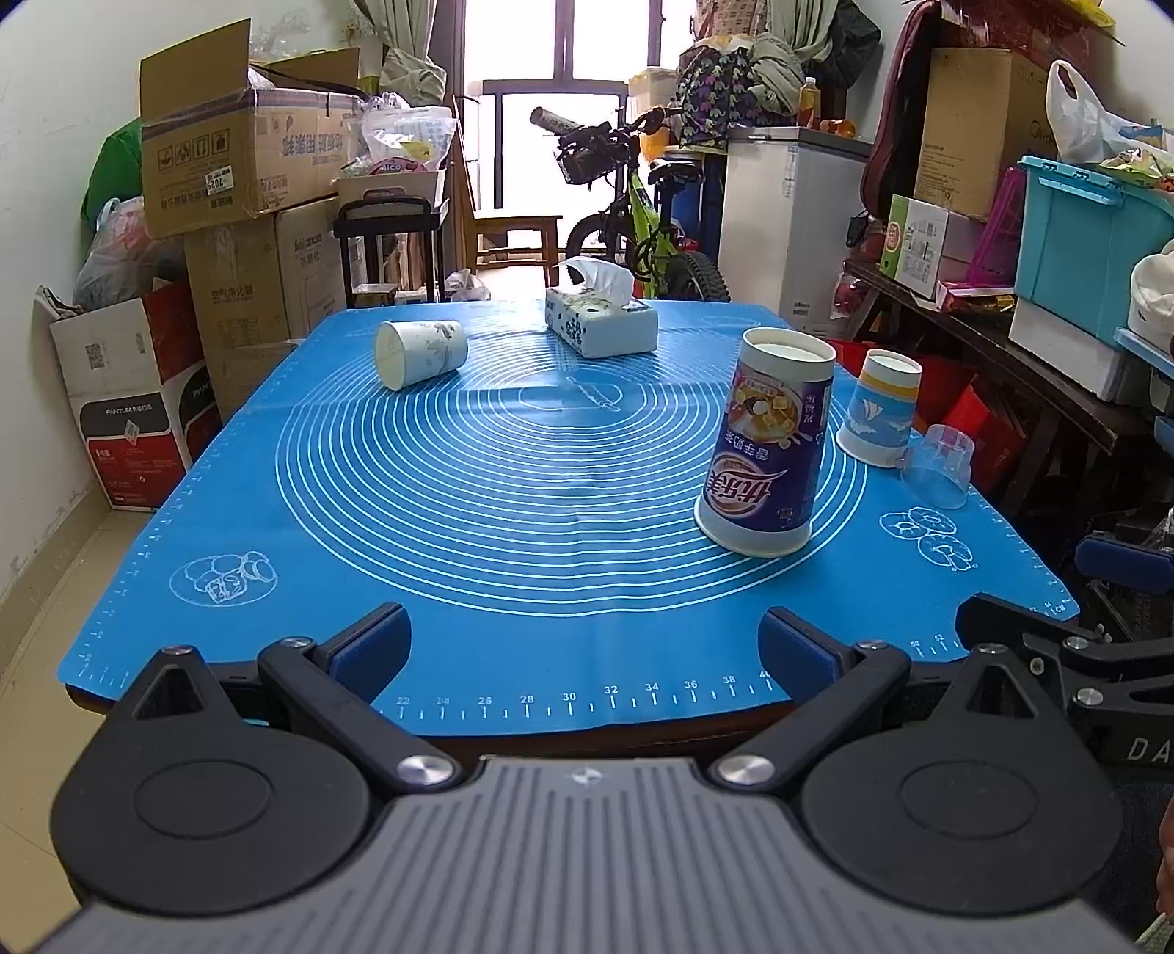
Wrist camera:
Q: Which one, the tall purple paper cup at pixel [767, 448] or the white cup at pixel [420, 353], is not the rightmost of the two? Answer in JSON.
A: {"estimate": "the white cup"}
Q: Would pushing the white cup at pixel [420, 353] to the right, as seen from the camera, move it toward the tall purple paper cup at pixel [767, 448]? Answer in JSON.
A: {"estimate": "yes"}
Q: If the camera may only move in a straight line, which of the white cup at pixel [420, 353] or the tall purple paper cup at pixel [767, 448] is the longer trip to bump? Answer in JSON.
A: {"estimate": "the white cup"}
